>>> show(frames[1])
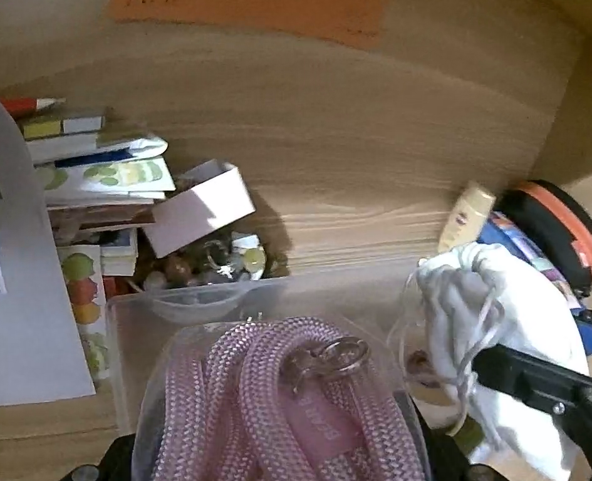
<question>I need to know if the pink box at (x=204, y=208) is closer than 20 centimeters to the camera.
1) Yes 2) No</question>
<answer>2</answer>
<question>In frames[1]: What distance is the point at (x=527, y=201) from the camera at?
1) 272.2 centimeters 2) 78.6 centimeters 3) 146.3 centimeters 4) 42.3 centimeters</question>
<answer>4</answer>
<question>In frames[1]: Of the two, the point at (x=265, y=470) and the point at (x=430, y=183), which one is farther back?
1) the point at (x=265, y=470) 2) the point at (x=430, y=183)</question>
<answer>2</answer>
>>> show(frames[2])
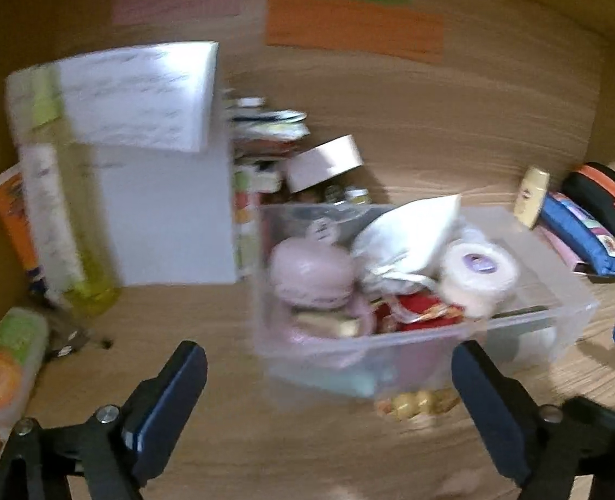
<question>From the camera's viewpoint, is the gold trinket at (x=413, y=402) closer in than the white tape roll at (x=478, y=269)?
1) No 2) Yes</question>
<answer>2</answer>
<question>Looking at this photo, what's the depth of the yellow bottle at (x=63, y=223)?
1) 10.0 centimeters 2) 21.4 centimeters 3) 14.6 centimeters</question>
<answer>2</answer>
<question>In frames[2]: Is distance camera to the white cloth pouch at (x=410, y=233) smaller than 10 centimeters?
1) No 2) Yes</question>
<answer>1</answer>
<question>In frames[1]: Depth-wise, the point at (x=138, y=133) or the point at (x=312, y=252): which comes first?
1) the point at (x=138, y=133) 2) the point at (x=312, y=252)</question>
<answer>1</answer>
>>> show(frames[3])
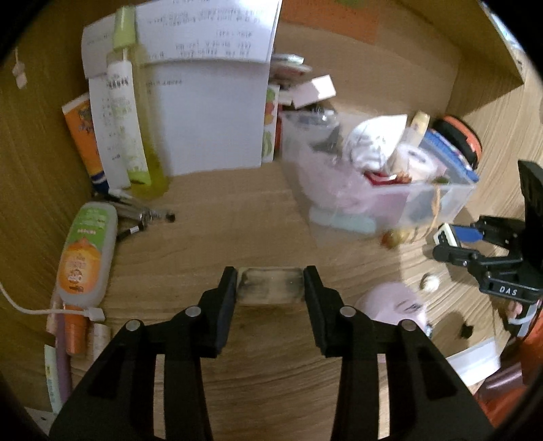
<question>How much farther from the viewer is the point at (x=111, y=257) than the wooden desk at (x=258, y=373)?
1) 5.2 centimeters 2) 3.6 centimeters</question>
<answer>2</answer>
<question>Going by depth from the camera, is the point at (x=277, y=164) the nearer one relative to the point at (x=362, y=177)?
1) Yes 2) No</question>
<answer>2</answer>
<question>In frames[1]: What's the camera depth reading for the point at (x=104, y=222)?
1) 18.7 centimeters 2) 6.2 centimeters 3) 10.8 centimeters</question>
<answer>1</answer>
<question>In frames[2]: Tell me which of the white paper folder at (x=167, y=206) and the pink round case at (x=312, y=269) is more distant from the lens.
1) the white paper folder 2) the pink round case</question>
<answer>1</answer>
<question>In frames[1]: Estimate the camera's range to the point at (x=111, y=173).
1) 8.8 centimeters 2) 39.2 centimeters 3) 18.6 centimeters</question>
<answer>3</answer>
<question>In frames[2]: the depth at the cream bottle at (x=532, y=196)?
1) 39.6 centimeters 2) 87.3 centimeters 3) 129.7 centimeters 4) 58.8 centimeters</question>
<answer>1</answer>
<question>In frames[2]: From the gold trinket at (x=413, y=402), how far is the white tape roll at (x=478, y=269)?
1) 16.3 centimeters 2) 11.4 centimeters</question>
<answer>2</answer>
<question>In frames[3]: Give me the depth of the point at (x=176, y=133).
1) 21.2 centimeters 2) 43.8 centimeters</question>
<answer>1</answer>
